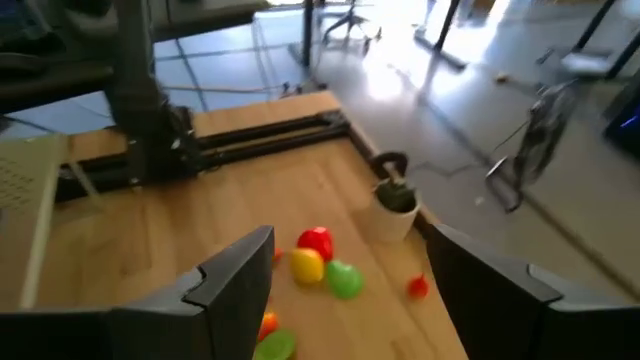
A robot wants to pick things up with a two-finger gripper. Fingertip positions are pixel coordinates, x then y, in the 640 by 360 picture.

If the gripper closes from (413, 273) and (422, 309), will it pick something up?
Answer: Yes

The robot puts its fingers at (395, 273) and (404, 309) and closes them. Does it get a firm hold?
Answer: No

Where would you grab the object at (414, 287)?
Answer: [[401, 281], [430, 301]]

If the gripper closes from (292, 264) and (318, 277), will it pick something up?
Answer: No

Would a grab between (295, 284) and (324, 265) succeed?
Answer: Yes

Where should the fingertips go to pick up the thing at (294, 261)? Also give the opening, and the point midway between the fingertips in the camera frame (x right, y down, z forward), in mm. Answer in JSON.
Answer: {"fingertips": [[282, 269], [328, 272]], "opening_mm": 68, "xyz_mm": [-30, 132, 473]}

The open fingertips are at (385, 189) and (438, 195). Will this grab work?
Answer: No

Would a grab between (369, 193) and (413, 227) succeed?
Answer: Yes

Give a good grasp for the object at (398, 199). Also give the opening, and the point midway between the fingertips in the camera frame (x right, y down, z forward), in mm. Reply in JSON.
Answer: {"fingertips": [[366, 195], [420, 216]], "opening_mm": 90, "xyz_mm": [106, 41, 514]}

